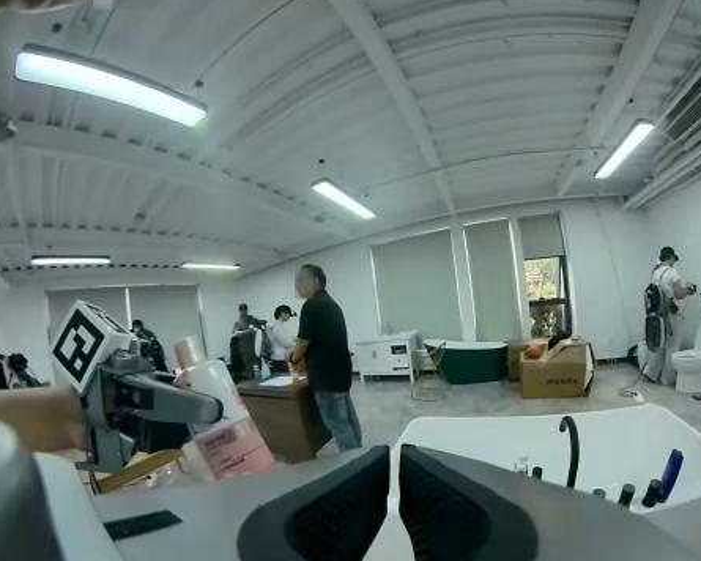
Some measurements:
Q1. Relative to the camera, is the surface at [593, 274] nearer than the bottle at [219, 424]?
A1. No.

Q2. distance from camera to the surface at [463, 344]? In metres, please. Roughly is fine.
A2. Approximately 3.23 m.

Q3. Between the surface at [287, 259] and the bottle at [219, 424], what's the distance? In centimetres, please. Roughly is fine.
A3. Approximately 521 cm.

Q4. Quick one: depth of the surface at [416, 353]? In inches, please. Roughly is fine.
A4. Approximately 148 in.

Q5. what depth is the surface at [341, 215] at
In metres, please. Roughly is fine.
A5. Approximately 3.98 m.

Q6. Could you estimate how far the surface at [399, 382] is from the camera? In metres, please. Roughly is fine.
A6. Approximately 3.60 m.

